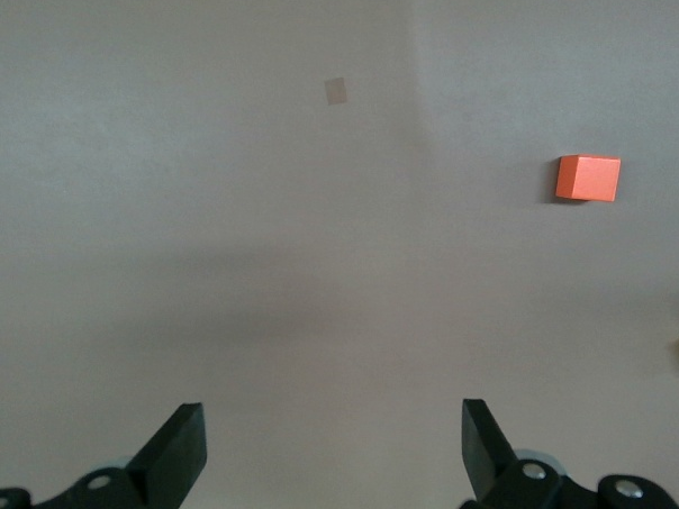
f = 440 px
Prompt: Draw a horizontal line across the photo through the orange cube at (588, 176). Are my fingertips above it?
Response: No

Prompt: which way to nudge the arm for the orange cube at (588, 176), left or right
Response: Right

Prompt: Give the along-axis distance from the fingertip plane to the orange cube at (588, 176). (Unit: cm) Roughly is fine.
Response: 33 cm

